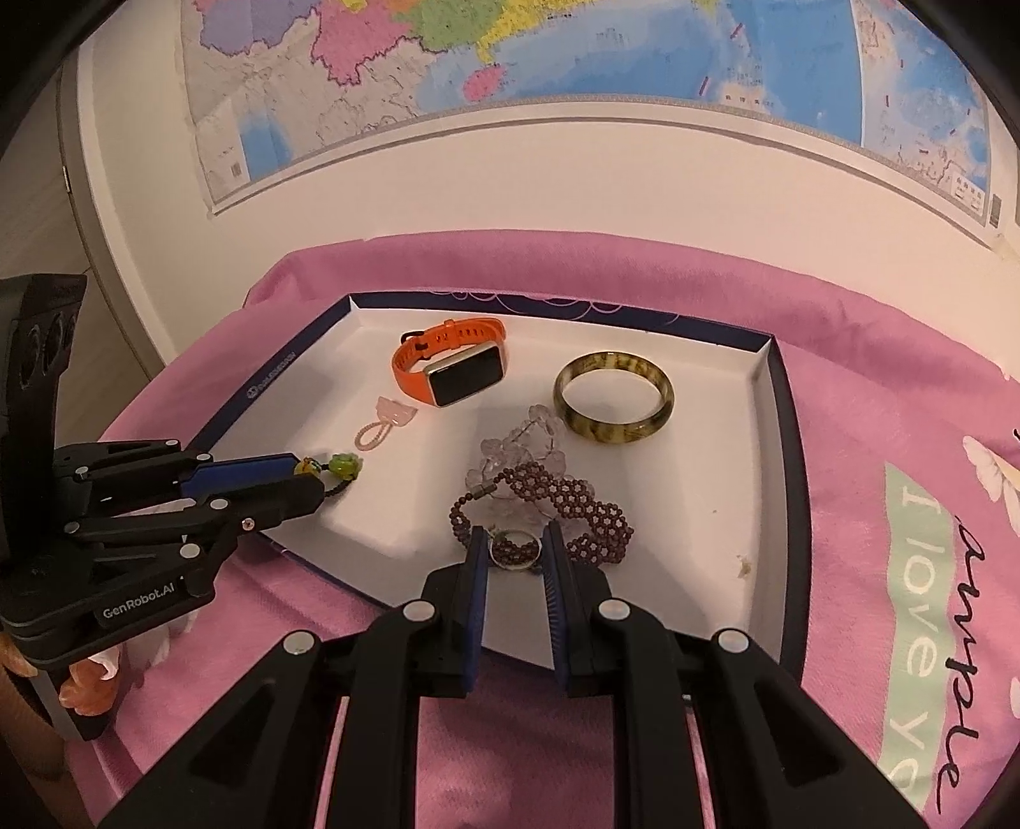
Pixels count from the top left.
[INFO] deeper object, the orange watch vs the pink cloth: The orange watch.
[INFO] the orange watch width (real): 0.063 m.
